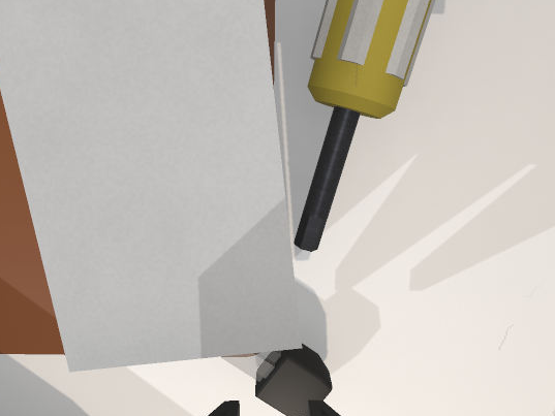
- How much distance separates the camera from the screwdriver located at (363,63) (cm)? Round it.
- 10 centimeters
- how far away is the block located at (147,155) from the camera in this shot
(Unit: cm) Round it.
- 8 centimeters
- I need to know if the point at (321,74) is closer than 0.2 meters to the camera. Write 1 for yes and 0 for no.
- 1
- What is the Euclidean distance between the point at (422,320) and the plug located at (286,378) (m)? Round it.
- 0.05 meters
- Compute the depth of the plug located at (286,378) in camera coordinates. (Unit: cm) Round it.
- 13 centimeters
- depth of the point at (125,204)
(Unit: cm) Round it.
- 8 centimeters
